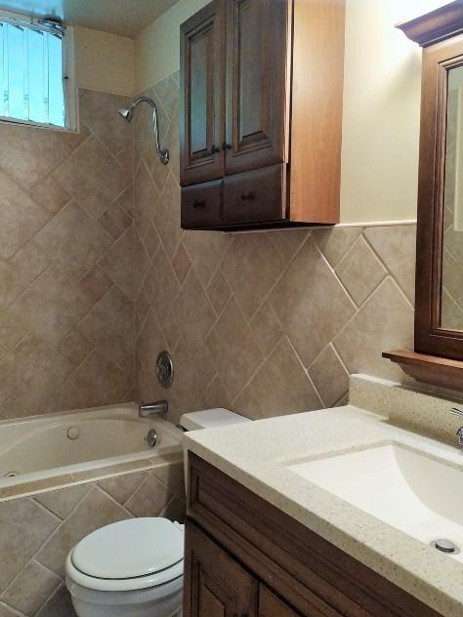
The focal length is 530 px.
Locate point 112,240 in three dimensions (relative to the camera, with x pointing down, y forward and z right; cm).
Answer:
(-39, 299, -68)

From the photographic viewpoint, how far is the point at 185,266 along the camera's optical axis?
253cm

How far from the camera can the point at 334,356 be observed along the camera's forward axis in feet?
5.45

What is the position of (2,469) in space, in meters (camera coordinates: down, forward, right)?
(0.81, 2.64, -1.15)

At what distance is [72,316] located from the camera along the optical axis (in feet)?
9.50

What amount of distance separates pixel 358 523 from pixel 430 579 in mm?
158

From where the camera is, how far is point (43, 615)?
1.93 metres

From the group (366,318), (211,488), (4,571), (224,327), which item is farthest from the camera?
(224,327)

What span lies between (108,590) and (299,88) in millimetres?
1534

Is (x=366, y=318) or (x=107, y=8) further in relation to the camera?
(x=107, y=8)

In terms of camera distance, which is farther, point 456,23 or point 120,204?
point 120,204

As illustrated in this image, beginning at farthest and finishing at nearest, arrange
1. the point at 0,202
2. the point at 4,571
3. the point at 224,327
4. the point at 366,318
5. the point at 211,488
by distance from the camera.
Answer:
1. the point at 0,202
2. the point at 224,327
3. the point at 4,571
4. the point at 366,318
5. the point at 211,488

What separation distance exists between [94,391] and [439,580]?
253 centimetres

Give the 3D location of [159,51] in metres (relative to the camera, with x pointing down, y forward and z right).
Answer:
(-1.34, 2.71, -0.37)

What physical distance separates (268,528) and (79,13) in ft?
8.61

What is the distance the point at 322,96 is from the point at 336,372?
0.84 metres

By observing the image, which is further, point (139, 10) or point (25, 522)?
point (139, 10)

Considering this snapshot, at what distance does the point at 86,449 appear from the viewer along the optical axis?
9.38 feet

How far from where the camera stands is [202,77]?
180 cm

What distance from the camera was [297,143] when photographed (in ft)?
4.95

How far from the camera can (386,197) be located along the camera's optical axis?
1.48 meters

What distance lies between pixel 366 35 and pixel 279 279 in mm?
812

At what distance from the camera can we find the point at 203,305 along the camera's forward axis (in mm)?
2386
